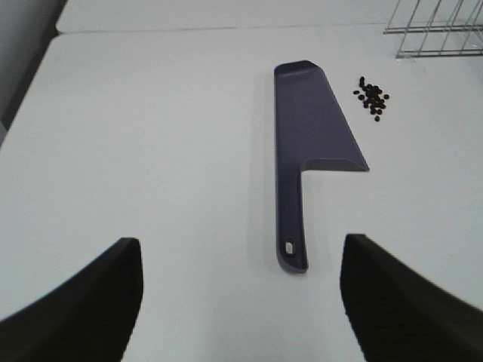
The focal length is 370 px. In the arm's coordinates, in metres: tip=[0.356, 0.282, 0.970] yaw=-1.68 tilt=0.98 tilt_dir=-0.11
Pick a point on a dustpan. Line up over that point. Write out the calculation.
Dustpan: at (309, 136)
Where the gripper would land: below the image
Error right in the image ≈ 0.093 m
Error up in the image ≈ 0.253 m
Image right, in the arm's axes = (cos(yaw), sin(yaw)) = (cos(-1.68), sin(-1.68)) = (-0.109, -0.994)
Image up, in the arm's axes = (-sin(yaw), cos(yaw)) = (0.994, -0.109)
Move = error right * image right + error up * image up = 0.093 * (-0.109, -0.994) + 0.253 * (0.994, -0.109) = (0.241, -0.120) m
Goal = tip + move = (0.356, 0.282) + (0.241, -0.120) = (0.597, 0.162) m
Length of the move = sqrt(0.241^2 + (-0.120)^2) = 0.269 m
Lined up before moving (within 0.02 m)? 0.269 >= 0.02, so no
